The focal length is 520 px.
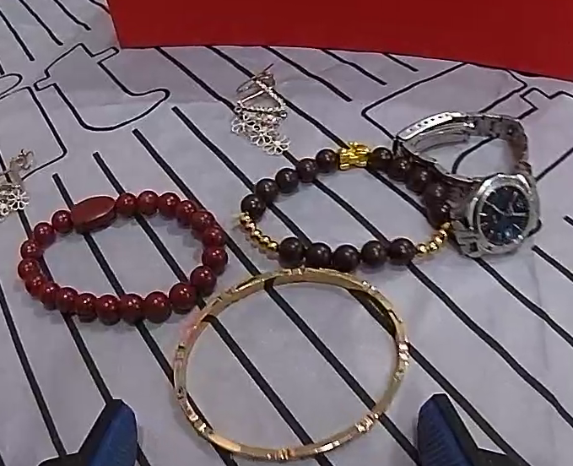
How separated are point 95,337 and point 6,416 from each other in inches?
1.43

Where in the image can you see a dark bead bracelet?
[342, 216]

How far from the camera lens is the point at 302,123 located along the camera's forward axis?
0.197m

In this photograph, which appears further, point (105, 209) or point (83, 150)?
point (83, 150)

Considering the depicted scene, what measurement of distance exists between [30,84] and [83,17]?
2.98 inches

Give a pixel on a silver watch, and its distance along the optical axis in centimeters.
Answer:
(487, 191), 14.4 centimeters

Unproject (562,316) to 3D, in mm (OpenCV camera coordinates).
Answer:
(80, 23, 135)

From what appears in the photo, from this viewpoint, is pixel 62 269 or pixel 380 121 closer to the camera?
pixel 62 269

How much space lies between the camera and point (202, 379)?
13.3 centimetres

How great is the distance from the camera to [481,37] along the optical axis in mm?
205

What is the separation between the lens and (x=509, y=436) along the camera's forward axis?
0.377ft

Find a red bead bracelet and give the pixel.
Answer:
(121, 260)

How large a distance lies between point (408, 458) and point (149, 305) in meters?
0.082

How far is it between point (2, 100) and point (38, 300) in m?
0.139

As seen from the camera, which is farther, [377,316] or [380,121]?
[380,121]

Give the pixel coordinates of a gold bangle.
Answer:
[288,367]

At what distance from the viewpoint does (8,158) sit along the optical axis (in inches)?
8.03

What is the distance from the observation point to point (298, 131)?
0.637ft

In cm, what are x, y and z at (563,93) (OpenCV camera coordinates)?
(12.2, -6.4, 20.3)

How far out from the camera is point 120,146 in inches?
7.85

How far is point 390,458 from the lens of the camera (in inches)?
4.55
